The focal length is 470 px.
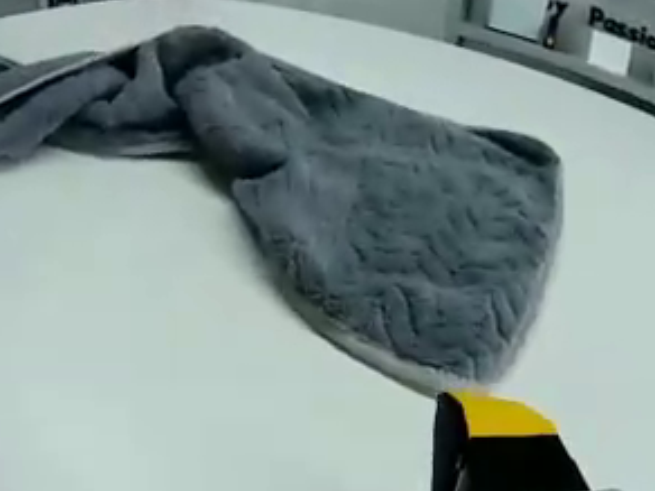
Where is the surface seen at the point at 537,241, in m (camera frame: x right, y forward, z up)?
(0.144, 0.300, -0.002)

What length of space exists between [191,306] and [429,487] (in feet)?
0.426

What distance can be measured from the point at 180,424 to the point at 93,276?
0.093m

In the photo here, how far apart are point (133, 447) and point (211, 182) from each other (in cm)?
19.4

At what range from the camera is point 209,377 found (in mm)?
179

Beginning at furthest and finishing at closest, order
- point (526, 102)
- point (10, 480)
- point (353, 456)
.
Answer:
point (526, 102) → point (353, 456) → point (10, 480)

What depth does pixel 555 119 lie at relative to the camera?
1.956 ft

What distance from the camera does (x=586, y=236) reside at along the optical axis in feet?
1.090

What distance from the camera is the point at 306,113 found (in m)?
0.367

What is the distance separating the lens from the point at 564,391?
20.2 centimetres

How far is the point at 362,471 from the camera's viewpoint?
0.158m

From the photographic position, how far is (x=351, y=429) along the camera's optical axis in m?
0.173

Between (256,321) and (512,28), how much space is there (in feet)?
6.915

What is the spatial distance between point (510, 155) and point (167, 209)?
300mm

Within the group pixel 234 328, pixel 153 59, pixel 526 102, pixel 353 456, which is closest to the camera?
pixel 353 456

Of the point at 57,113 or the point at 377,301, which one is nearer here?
the point at 377,301

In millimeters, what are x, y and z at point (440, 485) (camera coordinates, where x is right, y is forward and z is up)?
(28, 94, -53)

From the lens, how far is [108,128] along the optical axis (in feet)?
0.994

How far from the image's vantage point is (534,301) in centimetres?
25.3

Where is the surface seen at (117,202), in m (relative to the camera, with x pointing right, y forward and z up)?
(-0.125, 0.263, 0.024)

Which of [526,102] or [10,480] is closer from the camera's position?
[10,480]

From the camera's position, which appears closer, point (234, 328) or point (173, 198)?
point (234, 328)

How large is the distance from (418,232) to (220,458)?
0.563 feet
